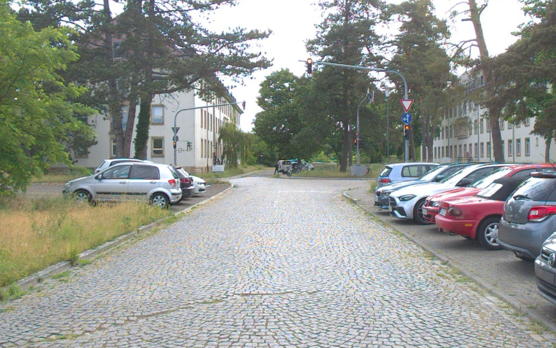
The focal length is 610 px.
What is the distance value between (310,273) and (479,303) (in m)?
2.49

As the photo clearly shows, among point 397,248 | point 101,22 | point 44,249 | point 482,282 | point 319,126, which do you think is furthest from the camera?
point 319,126

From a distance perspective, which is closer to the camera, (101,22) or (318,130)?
(101,22)

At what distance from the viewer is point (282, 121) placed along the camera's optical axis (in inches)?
2957

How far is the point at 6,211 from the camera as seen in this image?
17.4m

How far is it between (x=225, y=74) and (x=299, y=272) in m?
29.7

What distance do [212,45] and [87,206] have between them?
24.9 metres

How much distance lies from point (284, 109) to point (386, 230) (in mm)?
62551

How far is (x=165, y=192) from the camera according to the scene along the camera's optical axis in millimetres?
20001

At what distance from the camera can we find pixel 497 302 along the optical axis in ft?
23.1

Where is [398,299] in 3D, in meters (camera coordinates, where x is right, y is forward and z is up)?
(1.36, 6.86, -1.35)

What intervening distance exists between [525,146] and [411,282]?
72.6 meters

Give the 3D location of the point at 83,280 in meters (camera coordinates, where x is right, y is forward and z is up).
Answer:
(-2.66, 8.56, -1.38)

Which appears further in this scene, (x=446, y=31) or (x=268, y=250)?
(x=446, y=31)

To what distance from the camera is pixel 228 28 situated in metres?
40.2

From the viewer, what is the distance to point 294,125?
75435 mm

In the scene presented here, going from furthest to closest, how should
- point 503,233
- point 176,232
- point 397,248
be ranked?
point 176,232 → point 397,248 → point 503,233

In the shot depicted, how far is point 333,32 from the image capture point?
6168cm

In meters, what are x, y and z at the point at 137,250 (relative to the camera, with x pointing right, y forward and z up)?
(-2.60, 11.53, -1.34)

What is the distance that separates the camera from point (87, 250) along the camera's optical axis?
11.1 meters

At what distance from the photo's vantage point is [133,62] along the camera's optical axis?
37704 millimetres

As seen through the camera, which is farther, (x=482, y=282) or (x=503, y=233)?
(x=503, y=233)

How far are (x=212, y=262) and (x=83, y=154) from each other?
57.6 meters
